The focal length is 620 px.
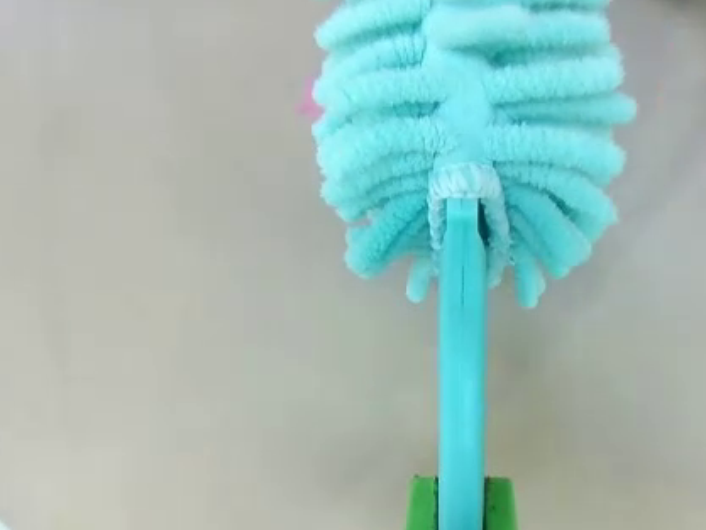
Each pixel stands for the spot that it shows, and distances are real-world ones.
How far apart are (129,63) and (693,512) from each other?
34.0 cm

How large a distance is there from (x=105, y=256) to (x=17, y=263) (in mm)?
70

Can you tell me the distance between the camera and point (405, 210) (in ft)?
0.413

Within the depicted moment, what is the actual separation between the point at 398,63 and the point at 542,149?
34 mm

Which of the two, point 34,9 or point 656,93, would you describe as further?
point 34,9

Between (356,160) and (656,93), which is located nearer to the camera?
(356,160)

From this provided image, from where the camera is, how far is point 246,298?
27.6 cm

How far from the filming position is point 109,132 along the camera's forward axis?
301 mm

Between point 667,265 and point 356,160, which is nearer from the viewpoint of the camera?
point 356,160

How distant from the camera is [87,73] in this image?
0.306 m

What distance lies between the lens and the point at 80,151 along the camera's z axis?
0.307 meters

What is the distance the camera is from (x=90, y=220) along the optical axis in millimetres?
304

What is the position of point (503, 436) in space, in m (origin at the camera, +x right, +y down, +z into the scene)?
(0.061, 0.069, 0.240)

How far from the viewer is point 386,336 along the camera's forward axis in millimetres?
256

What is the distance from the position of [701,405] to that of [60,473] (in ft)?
1.089

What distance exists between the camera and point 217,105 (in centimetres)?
28.1

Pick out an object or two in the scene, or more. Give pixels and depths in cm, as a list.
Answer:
- duster handle (457, 373): 11.4 cm

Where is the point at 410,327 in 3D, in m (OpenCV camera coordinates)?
(0.023, 0.026, 0.253)
